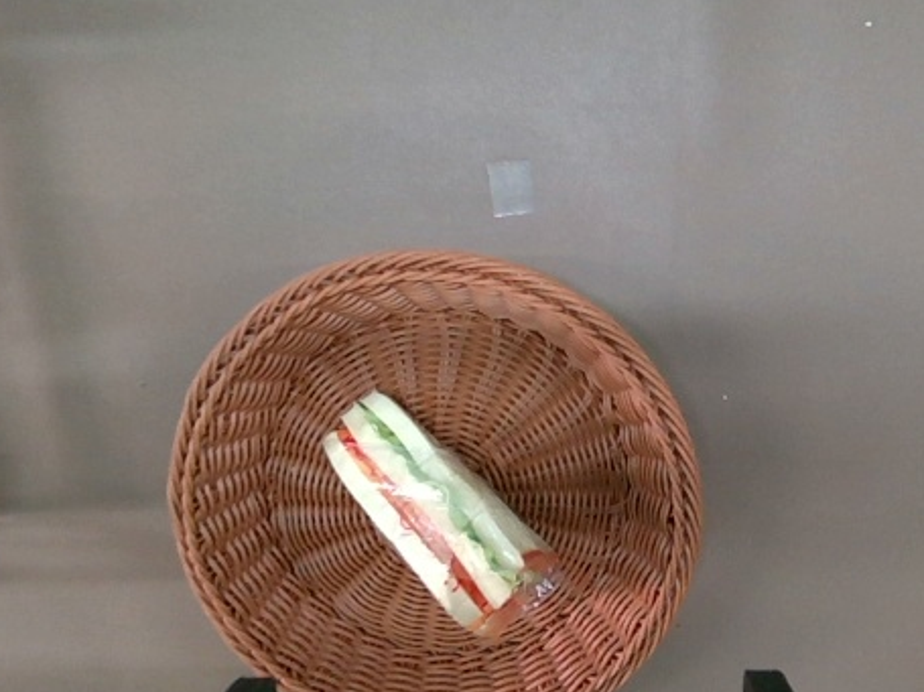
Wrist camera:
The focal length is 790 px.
Judging by the image, how wide do you think the sandwich at [441, 512] is (cm)? Answer: Approximately 5.4 centimeters.
How far off is the sandwich at [441, 512] from the basket at [602, 388] (cm)? Answer: Approximately 11.9 centimeters.
Give me the depth of the sandwich at [441, 512]. Answer in cm. Answer: Approximately 39.6 centimeters.
At what distance from the camera does the basket at [602, 388] appear (cm)? Answer: Approximately 45.4 centimeters.
